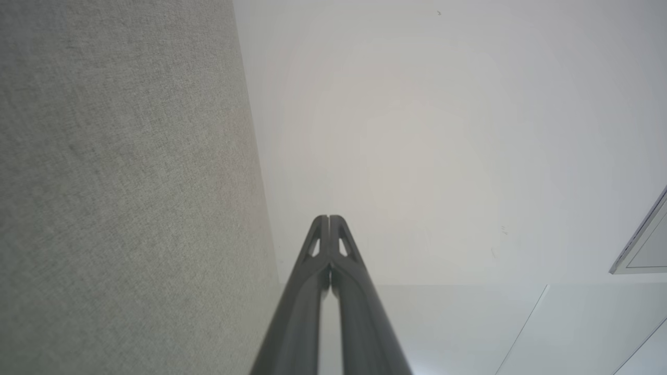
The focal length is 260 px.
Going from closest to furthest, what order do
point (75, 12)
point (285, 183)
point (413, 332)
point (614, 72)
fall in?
point (75, 12) → point (614, 72) → point (285, 183) → point (413, 332)

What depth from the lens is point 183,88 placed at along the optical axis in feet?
0.704

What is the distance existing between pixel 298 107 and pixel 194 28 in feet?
1.158

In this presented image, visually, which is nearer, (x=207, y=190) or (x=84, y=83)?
(x=84, y=83)

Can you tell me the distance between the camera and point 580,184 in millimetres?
560

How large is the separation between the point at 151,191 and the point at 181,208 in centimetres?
3.5

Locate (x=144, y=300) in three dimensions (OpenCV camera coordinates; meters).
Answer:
(-0.130, 0.086, 0.168)

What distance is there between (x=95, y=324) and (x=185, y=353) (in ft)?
0.342

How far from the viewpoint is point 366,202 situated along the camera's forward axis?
2.263 ft

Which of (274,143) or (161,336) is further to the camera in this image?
(274,143)

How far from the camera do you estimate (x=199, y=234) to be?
232 millimetres

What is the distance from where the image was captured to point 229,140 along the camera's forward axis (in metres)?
0.299

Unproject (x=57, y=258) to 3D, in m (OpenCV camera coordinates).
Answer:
(-0.136, 0.041, 0.117)

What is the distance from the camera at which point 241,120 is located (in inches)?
13.65

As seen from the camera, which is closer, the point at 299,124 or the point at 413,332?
the point at 299,124

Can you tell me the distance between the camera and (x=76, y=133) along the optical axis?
0.127 m

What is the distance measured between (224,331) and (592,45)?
720 mm

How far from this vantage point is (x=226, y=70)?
303 mm

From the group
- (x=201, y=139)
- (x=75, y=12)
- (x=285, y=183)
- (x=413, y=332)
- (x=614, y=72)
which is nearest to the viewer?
(x=75, y=12)

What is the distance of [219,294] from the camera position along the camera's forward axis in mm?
268

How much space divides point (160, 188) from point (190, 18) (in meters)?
0.162

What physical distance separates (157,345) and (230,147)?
0.669ft

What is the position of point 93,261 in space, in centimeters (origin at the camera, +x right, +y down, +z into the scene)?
(-13.3, 4.8, 13.5)
